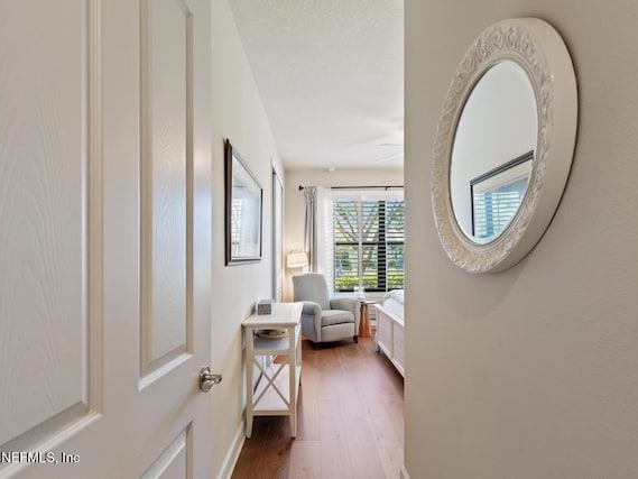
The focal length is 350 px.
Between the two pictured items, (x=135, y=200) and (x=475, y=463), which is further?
(x=475, y=463)

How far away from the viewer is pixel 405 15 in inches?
70.1

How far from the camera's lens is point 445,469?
1289 mm

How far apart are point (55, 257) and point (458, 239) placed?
1.07 meters

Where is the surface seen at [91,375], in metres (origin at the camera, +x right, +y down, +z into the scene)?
(-0.38, 0.22, 0.56)

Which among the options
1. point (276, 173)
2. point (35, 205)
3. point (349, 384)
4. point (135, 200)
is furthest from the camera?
point (276, 173)

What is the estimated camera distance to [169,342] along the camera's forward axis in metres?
0.84

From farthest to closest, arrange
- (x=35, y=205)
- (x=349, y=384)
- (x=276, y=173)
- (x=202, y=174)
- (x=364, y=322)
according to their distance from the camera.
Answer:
(x=364, y=322) → (x=276, y=173) → (x=349, y=384) → (x=202, y=174) → (x=35, y=205)

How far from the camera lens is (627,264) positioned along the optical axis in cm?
57

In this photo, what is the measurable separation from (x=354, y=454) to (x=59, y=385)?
2.15 m

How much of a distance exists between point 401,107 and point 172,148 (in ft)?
9.83

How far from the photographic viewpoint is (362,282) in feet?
19.2

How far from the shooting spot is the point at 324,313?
4756 mm

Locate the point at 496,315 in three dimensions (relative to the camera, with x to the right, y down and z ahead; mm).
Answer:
(488, 210, 963)

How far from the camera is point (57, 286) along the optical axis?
499 mm

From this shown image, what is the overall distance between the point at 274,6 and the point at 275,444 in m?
2.75

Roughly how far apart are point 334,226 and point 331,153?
1.37 metres

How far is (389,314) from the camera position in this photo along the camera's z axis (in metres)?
3.92

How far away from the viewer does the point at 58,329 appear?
500 millimetres

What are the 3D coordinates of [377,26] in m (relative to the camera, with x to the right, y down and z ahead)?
(0.37, -1.36, 2.21)

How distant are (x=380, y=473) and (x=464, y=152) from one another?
188 centimetres

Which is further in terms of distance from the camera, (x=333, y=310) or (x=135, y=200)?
(x=333, y=310)

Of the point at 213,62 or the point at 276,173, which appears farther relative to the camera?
the point at 276,173
